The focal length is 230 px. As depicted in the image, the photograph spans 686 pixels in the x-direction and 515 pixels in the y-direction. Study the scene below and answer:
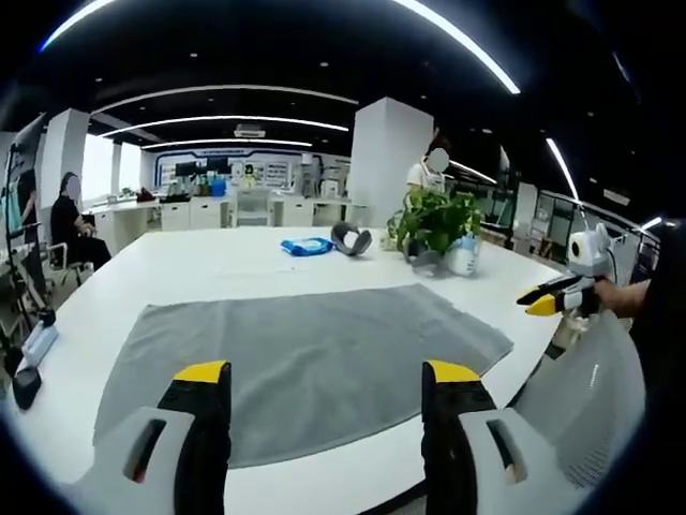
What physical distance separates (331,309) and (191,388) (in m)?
0.397

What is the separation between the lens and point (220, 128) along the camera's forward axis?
5.065 meters

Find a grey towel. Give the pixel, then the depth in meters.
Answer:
(310, 349), 0.335 meters

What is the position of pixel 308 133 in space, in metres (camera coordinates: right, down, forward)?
(-0.778, -3.593, 5.666)

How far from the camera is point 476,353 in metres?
0.337

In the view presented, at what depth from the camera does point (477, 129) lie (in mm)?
3150

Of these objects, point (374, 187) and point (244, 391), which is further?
point (374, 187)

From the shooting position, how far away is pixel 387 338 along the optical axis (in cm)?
38.0

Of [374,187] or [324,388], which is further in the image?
[374,187]

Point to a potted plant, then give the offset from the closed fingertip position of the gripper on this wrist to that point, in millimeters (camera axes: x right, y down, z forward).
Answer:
(434, 223), offset (353, -183, 620)

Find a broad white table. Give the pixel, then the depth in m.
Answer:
[151, 258], 0.593 m

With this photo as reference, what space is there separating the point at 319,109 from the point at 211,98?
7.712 feet

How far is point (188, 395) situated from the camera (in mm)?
66

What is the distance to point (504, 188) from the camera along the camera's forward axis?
160.4 centimetres

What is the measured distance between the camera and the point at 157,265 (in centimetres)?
54.6

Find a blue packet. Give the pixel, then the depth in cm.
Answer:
[304, 248], 77.6 cm

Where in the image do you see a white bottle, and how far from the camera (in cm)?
[462,256], 71.2 cm

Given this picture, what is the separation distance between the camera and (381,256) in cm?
85.3

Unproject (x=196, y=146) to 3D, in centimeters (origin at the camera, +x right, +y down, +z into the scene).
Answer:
(-407.6, -335.7, 512.0)

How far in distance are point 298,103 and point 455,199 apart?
4.494 meters

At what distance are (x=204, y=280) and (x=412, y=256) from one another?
0.694 meters

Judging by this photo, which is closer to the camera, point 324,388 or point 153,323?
point 324,388
